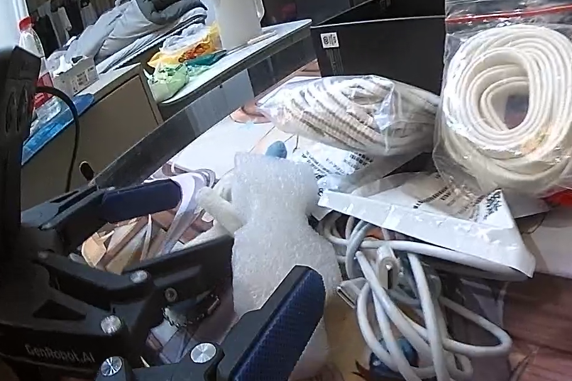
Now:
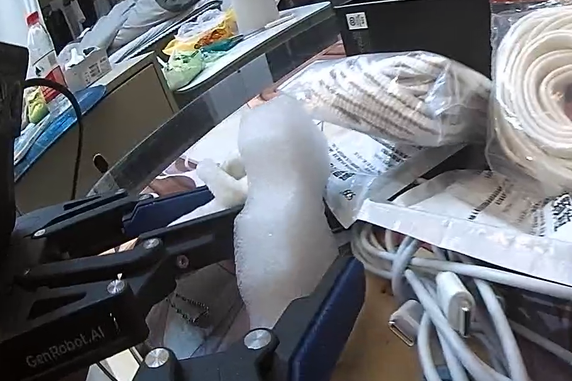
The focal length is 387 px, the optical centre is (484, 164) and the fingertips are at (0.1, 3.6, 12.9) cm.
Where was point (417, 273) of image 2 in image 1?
[365, 254]
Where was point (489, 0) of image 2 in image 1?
[444, 22]
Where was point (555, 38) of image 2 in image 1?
[497, 54]
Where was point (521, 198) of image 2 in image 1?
[464, 195]
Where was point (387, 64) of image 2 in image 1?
[346, 85]
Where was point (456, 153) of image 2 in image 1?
[412, 159]
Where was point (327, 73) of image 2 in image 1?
[297, 93]
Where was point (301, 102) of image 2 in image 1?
[275, 118]
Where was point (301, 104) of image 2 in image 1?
[275, 119]
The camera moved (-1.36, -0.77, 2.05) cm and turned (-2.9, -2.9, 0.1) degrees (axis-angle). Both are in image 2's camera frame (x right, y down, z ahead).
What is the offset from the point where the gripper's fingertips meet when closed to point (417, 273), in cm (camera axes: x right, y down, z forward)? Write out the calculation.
Match in image 1: (365, 254)
Lens distortion: small
Corrected for the turn = (365, 254) rotated by (2.9, 2.9, -0.1) degrees = (387, 233)
Shift in y = 233 − 273 = -40 px
Pixels from centre = 233 − 164 = 69 px
Depth = (focal length × move down − pixels from centre × move ahead) / shift = (387 × (-0.77) − 69 × 2.05) / (-40) = (-297.99 − 141.45) / (-40) = -439.44 / (-40) = 11.0 cm
Right of the camera = (x − centre x) × depth / focal length = (417 − 484) × 11.0 / 387 = -1.9 cm
Down from the camera = (y − centre y) × depth / focal length = (273 − 164) × 11.0 / 387 = 3.1 cm
From the fingertips = (right, down, depth) − fingertips = (-1.9, 3.1, 11.0) − (0.1, 3.6, 12.9) = (-2.0, -0.5, -1.9) cm
Between the fingers? maybe
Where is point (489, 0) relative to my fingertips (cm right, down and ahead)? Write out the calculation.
Match in image 1: (444, 22)
Lens distortion: too large to triangulate
Depth by eye ≈ 17.0 cm
Right of the camera ≈ 0.2 cm
Down from the camera ≈ -7.7 cm
From the fingertips = (right, down, depth) − fingertips = (0.2, -7.7, 17.0) − (0.1, 3.6, 12.9) = (0.1, -11.3, 4.1) cm
Between the fingers? no
